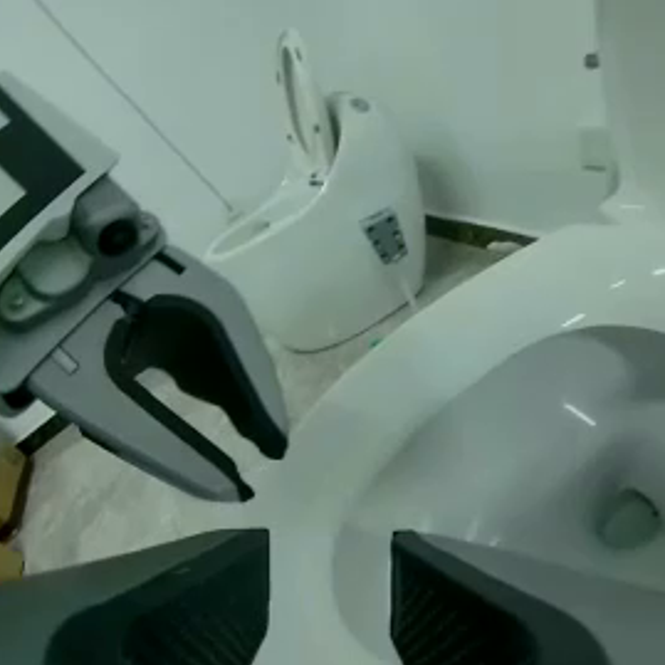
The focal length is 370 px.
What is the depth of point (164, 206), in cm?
148.5
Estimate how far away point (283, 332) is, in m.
1.12
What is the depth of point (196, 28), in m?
1.19
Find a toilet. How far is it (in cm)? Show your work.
Position in the image: (325, 258)
Opposite edges: (286, 347), (370, 102)
Span in pixels = √((370 - 286)² + (347 - 102)²) = 259 px
Actual span ≈ 72.7 cm
Distance = focal length × actual span / span in pixels = 370 × 72.7 / 259 = 103.9 cm
